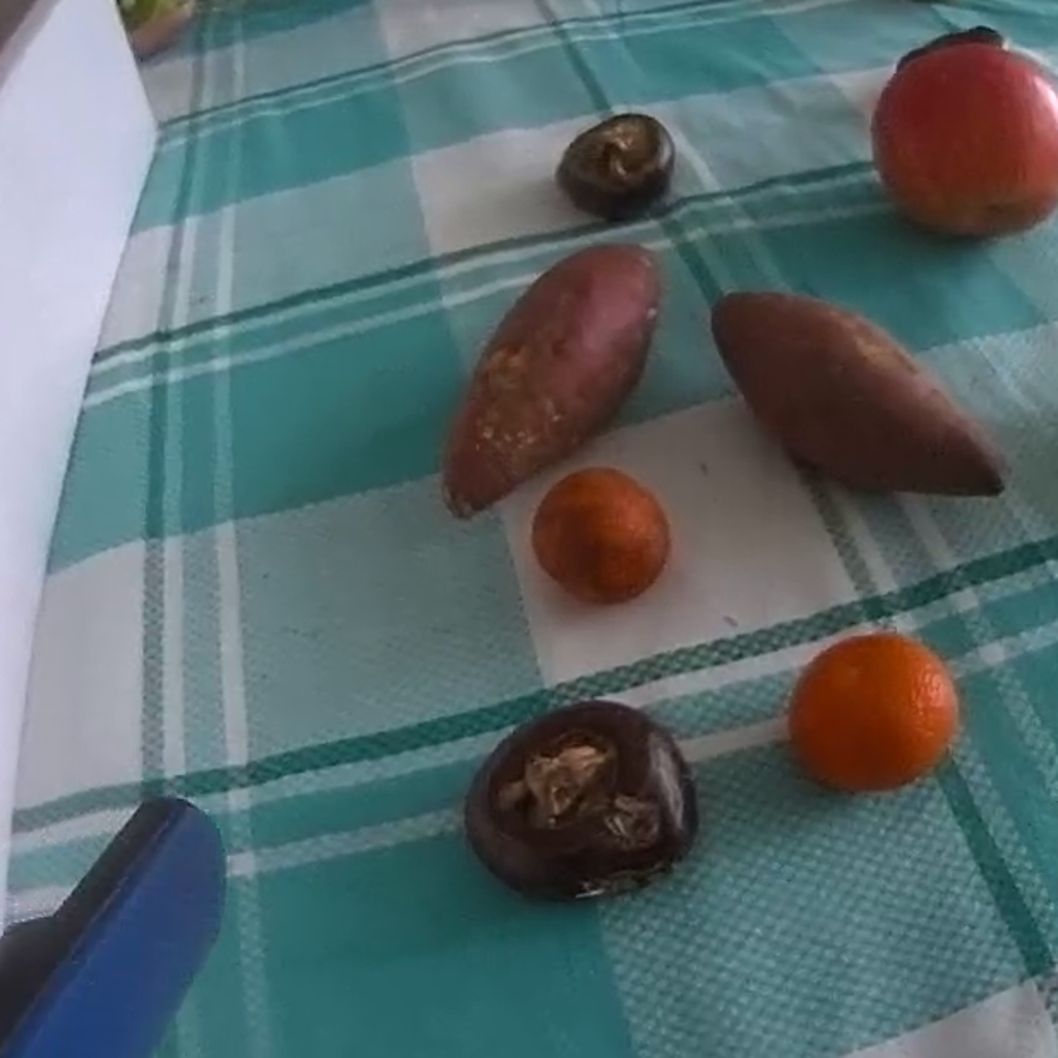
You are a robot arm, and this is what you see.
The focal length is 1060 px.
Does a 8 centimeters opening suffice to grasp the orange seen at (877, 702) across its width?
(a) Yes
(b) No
(a)
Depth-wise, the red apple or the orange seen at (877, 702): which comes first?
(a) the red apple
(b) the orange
(b)
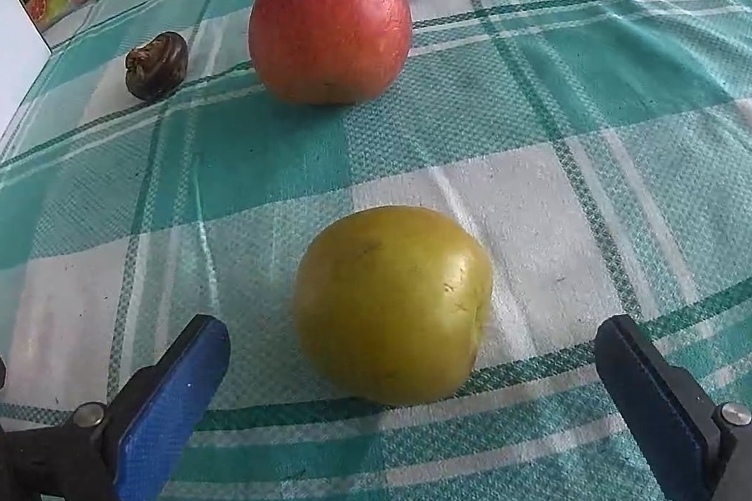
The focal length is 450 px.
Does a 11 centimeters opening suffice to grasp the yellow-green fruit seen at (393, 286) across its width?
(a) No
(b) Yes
(b)
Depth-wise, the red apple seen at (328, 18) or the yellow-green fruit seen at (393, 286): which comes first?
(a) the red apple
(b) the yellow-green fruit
(b)
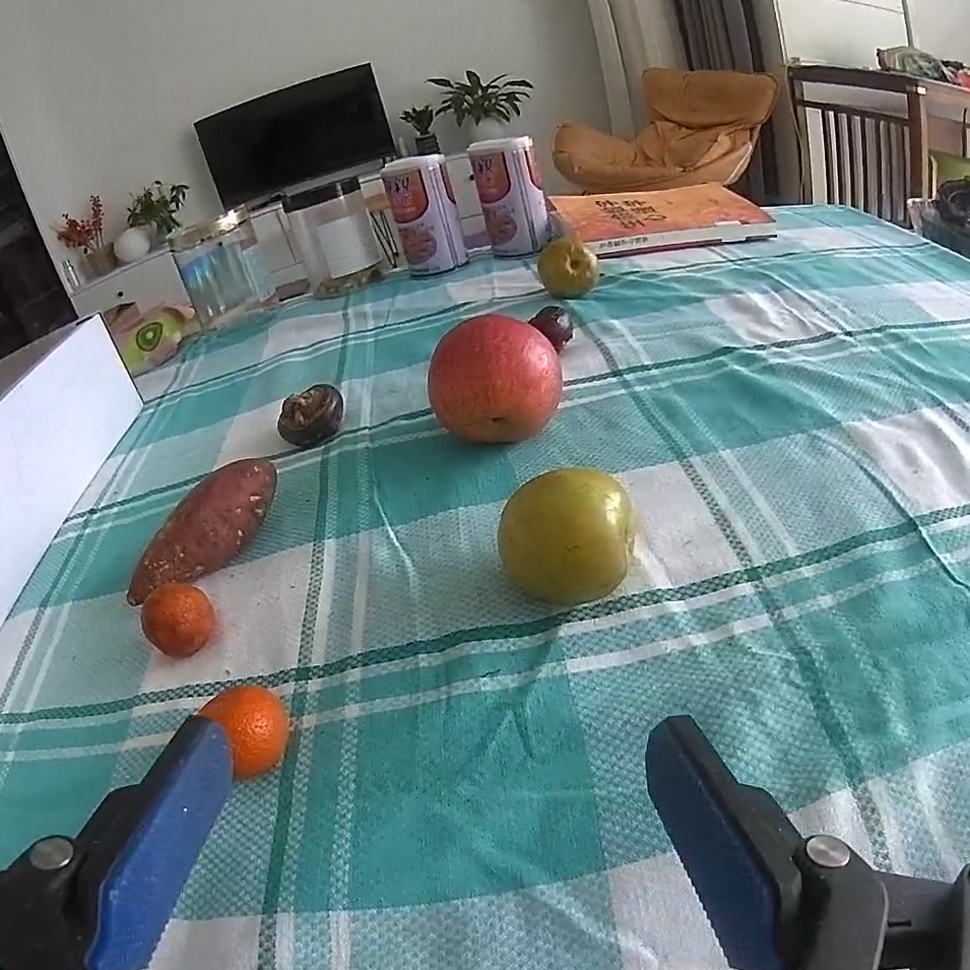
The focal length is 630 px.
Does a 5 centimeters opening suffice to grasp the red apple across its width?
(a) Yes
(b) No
(b)
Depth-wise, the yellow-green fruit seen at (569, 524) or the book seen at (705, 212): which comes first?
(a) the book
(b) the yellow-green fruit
(b)
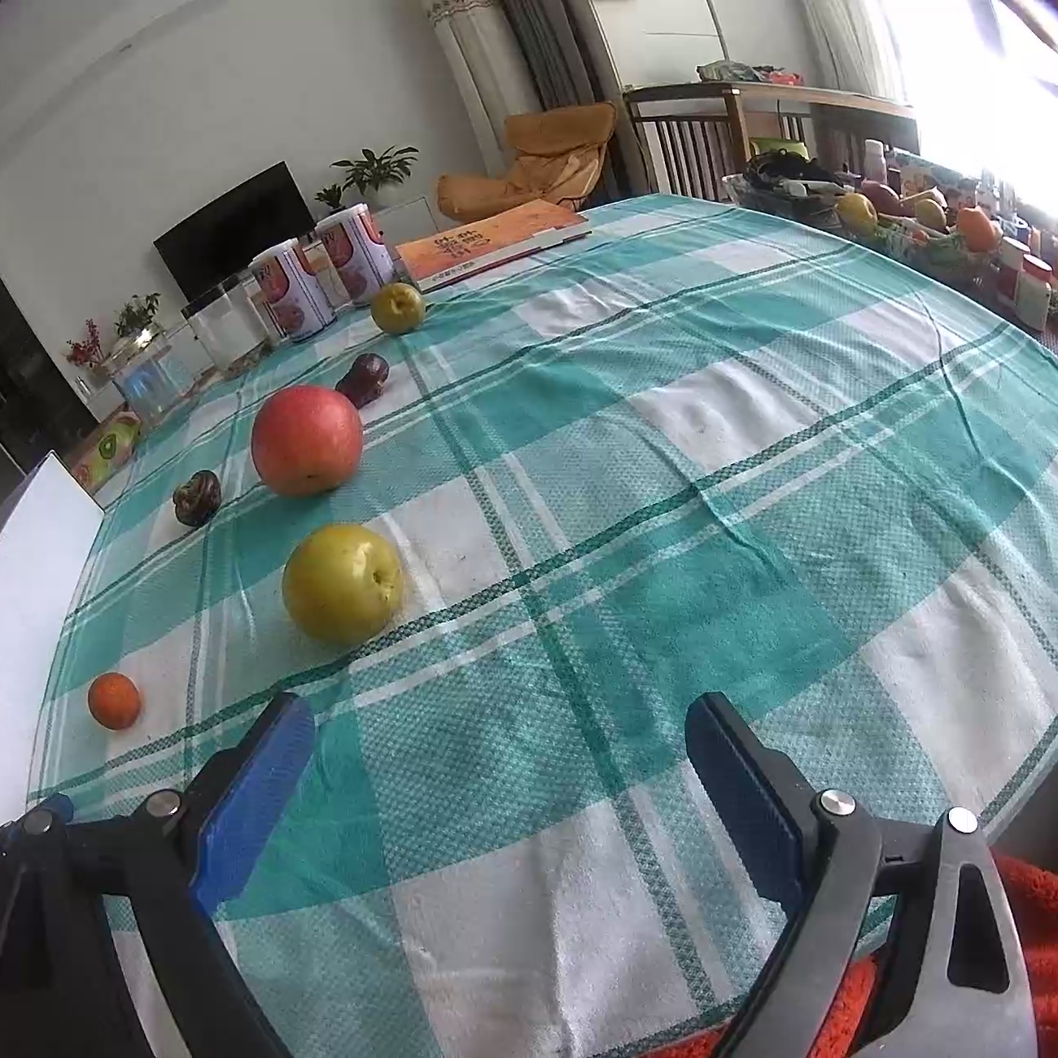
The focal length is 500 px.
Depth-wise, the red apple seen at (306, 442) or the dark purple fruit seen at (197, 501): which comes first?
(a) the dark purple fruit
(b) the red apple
(b)
